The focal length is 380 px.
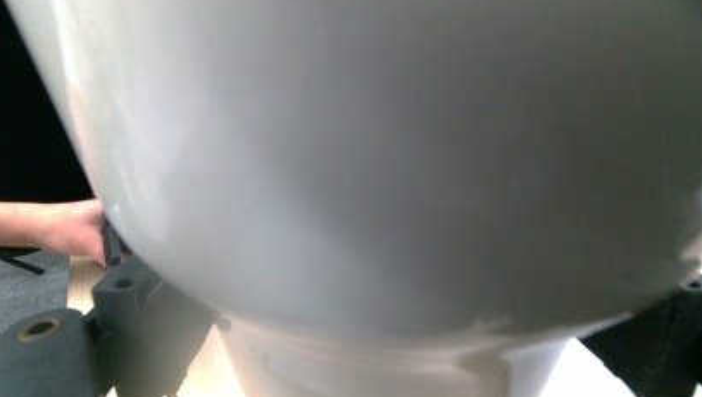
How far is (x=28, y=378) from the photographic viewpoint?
0.176 feet

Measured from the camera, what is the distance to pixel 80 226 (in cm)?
34.8

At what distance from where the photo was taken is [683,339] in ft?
0.218

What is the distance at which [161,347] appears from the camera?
0.239 feet

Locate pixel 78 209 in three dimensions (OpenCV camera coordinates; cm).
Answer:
(-26.3, 1.1, 35.7)

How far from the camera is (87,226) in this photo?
0.347 metres

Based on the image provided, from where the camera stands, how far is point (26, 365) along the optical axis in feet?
0.184

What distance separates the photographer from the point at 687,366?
68 millimetres

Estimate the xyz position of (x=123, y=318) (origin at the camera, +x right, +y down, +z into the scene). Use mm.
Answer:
(-42, 22, 68)

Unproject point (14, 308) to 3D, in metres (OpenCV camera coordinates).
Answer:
(-1.187, 0.387, 1.302)

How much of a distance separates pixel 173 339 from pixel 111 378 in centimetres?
1.2

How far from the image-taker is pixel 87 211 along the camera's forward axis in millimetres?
354

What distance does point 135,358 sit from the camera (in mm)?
70

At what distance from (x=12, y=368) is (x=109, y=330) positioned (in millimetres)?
15
